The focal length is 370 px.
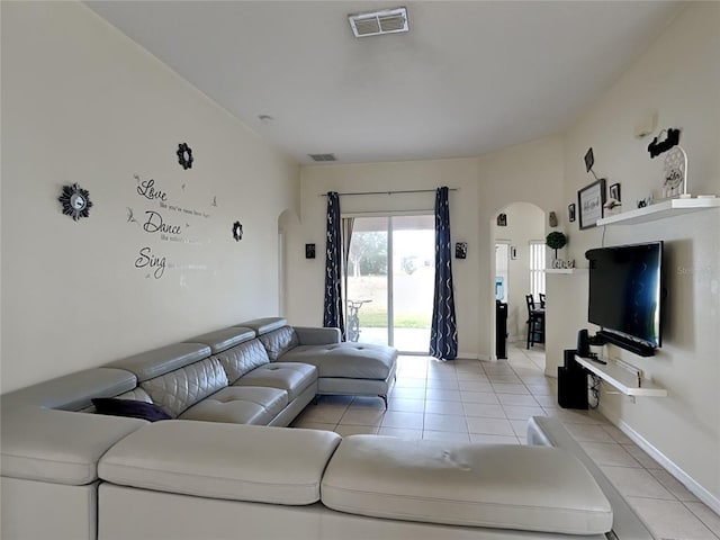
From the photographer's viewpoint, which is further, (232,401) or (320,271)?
(320,271)

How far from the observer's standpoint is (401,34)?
2.58 m

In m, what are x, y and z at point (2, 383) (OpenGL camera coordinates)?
(-1.75, -0.55, -1.82)

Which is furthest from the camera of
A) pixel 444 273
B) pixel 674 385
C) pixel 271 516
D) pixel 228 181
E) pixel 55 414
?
pixel 444 273

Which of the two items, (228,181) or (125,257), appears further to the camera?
(228,181)

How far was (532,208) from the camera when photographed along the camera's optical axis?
724 centimetres

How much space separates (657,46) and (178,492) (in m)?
3.83

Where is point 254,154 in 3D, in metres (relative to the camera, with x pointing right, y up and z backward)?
(-1.29, 1.41, -4.56)

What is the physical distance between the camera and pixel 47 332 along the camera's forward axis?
81.2 inches

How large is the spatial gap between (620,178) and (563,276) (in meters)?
1.66

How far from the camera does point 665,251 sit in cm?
256

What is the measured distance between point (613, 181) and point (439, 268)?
266 centimetres

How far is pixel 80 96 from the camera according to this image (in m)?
2.26

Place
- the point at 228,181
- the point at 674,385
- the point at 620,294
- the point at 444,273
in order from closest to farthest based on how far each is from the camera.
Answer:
the point at 674,385, the point at 620,294, the point at 228,181, the point at 444,273

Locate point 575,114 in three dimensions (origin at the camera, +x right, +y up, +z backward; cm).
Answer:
(234, 169, -404)

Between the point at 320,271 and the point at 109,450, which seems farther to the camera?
the point at 320,271

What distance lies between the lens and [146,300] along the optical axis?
2.80 m

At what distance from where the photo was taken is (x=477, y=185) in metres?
5.66

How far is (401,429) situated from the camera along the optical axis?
10.6ft

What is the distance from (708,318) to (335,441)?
7.65 ft

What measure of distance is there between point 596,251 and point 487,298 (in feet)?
7.56

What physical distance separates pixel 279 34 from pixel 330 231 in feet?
11.6

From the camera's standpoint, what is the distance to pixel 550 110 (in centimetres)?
394
